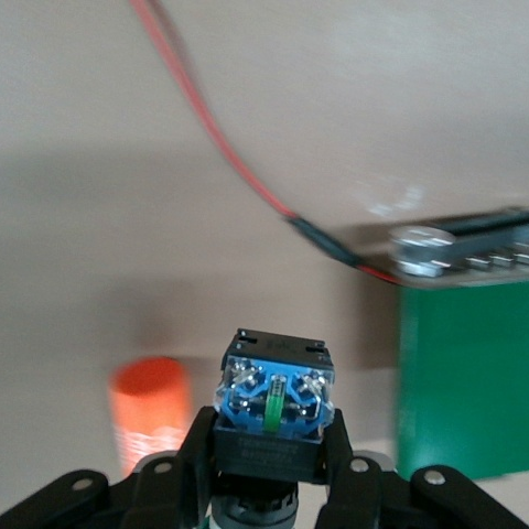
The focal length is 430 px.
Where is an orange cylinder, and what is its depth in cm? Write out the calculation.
Pixel: (149, 388)
Endpoints: (114, 419), (191, 408)
Span in pixels = sqrt((191 - 114)^2 + (419 - 408)^2) = 78 px
Physical span: about 5.0 cm
Distance from the camera = focal length * physical span / span in pixels = 430 * 5.0 / 78 = 27.6 cm
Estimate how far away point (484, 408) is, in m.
0.27
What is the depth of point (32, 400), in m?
0.30
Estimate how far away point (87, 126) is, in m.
0.24
